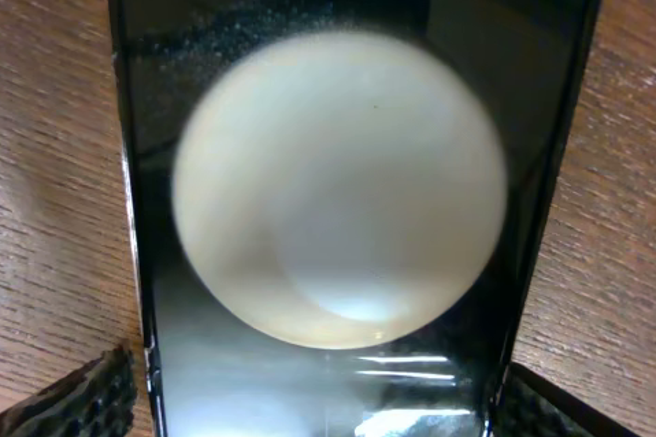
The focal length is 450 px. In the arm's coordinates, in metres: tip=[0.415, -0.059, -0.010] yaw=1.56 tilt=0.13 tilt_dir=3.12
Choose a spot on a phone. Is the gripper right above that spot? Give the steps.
Phone: pixel (266, 403)
Spot straight below the gripper: (315, 382)
Gap right in the image ~ -0.010 m
Gap up in the image ~ -0.004 m
Image right, in the arm's axes = (cos(yaw), sin(yaw)) = (cos(1.56), sin(1.56)) = (0.011, 1.000)
Image up, in the arm's axes = (-sin(yaw), cos(yaw)) = (-1.000, 0.011)
Move = gap right * image right + gap up * image up = -0.010 * (0.011, 1.000) + (-0.004) * (-1.000, 0.011) = (0.004, -0.010) m
Goal = tip + move = (0.415, -0.059) + (0.004, -0.010) = (0.419, -0.069) m
Distance to move = sqrt(0.004**2 + (-0.010)**2) = 0.011 m
Lined up (within 0.02 m)? 0.011 < 0.02, so yes
